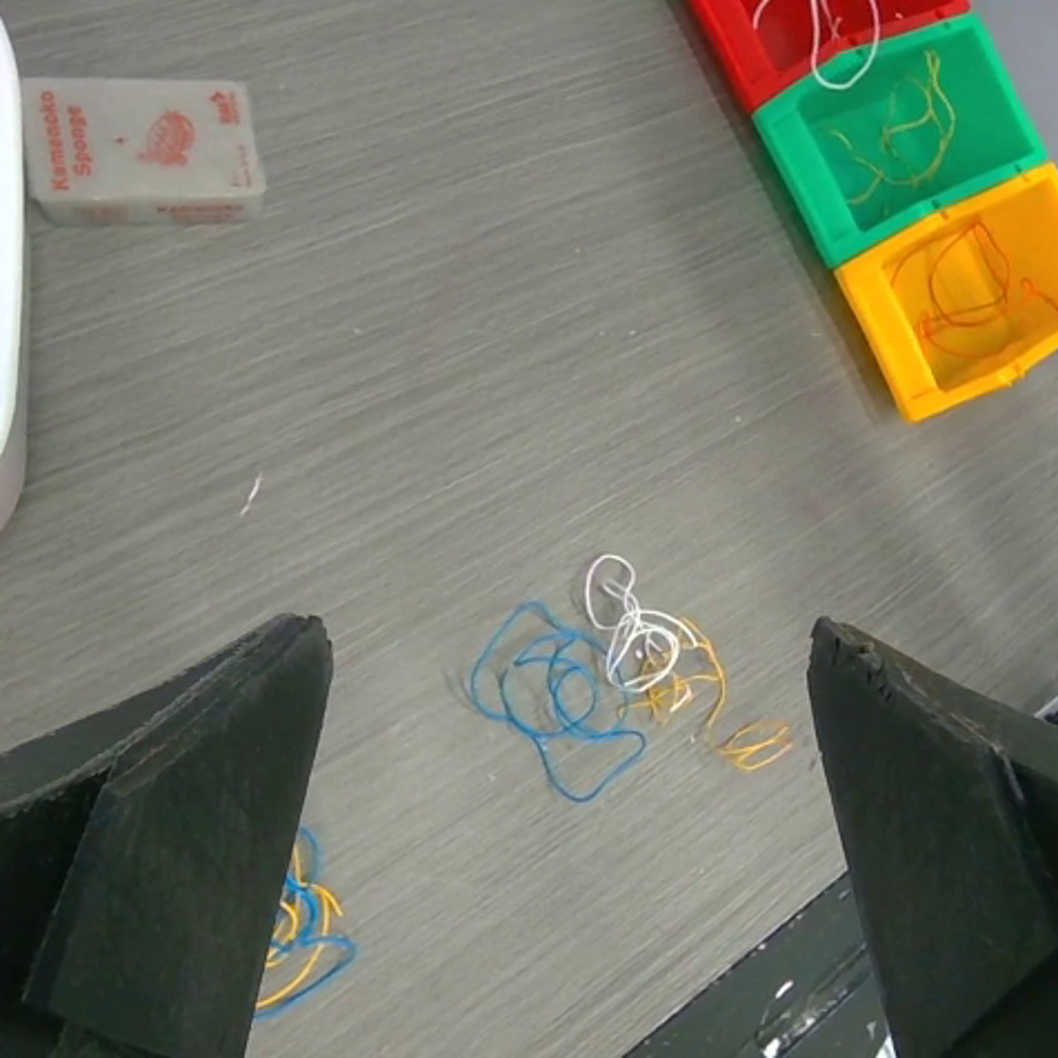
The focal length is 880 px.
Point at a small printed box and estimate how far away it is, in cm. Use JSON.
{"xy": [143, 145], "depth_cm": 45.2}
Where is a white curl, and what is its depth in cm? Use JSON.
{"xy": [630, 623], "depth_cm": 53.3}
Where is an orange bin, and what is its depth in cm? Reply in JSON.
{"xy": [1025, 363], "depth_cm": 58.6}
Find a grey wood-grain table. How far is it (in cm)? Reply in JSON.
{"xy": [450, 327], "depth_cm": 52.4}
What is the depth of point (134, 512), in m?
0.45
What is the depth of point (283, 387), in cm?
48.3
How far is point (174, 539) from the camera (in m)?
0.45
